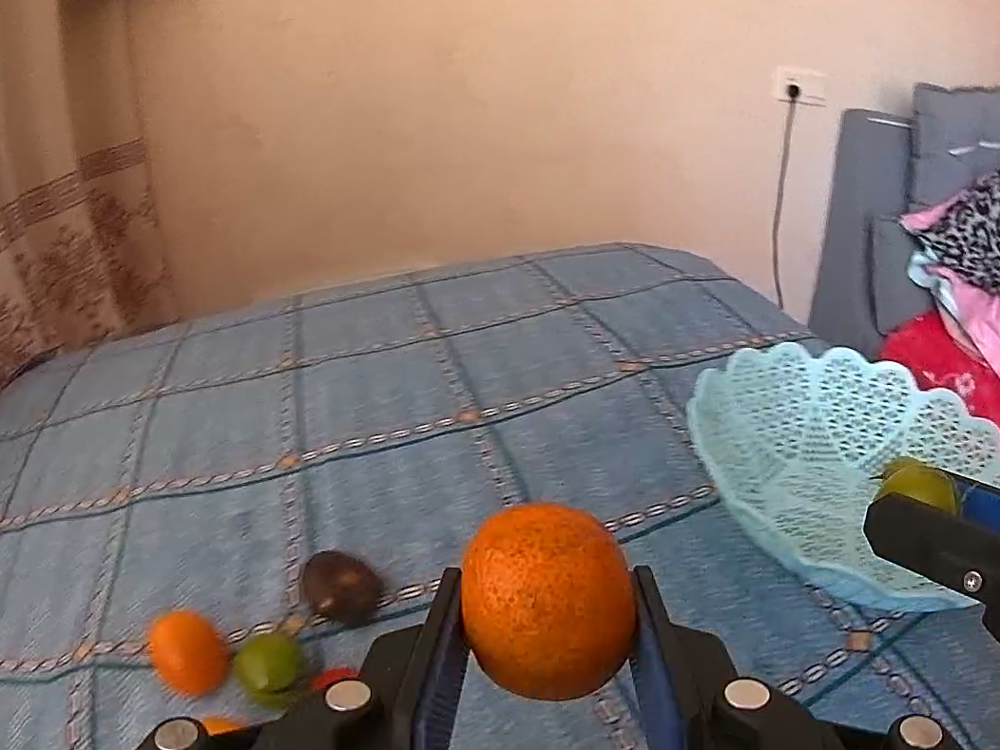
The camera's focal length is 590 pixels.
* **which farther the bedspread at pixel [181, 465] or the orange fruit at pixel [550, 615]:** The bedspread.
